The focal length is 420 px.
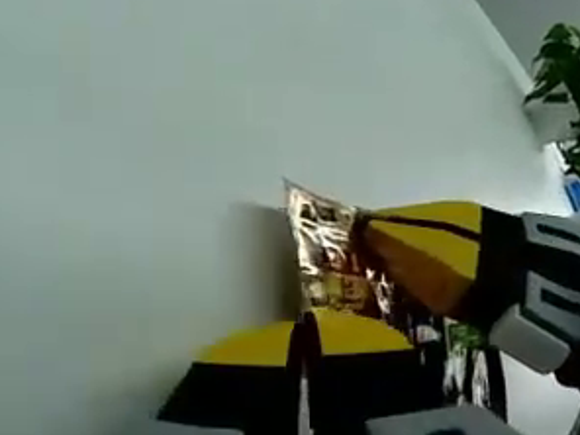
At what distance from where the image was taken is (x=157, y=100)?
0.438 ft

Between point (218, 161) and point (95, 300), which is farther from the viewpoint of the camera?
point (218, 161)

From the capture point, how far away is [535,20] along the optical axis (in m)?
2.150

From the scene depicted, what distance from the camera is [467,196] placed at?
0.321m

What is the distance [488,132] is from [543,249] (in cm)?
35.6

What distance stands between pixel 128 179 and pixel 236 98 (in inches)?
2.53

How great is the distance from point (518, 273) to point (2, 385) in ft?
0.563

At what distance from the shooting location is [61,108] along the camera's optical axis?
0.106 meters

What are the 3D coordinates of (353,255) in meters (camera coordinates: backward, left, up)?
(-0.166, -0.025, -0.016)

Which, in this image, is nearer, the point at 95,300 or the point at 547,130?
the point at 95,300

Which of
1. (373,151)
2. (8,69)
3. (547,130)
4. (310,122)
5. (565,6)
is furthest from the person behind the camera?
(565,6)

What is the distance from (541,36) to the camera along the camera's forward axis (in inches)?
83.97

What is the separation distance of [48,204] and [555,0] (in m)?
2.983

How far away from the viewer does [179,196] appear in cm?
13.0

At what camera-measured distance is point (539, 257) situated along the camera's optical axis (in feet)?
0.525

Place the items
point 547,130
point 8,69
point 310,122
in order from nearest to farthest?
1. point 8,69
2. point 310,122
3. point 547,130

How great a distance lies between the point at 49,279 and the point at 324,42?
206 mm

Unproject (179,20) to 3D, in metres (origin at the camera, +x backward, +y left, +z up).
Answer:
(-0.152, 0.046, 0.079)

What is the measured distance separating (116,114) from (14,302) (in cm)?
6.7

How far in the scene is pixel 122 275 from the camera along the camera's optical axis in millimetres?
108

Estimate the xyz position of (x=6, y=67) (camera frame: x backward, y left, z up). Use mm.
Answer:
(-95, 84, 39)

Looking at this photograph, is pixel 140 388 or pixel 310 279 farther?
pixel 310 279

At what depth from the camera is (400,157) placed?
0.253m
